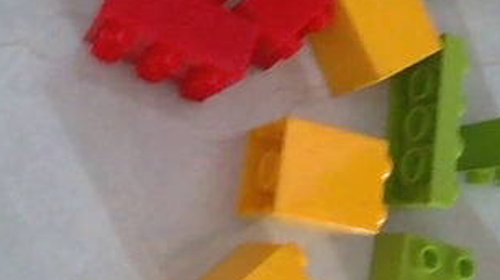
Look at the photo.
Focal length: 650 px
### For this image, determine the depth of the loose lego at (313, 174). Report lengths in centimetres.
20.4 cm.

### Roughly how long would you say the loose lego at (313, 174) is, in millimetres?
50 mm.

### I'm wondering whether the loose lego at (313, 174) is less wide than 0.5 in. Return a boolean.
False

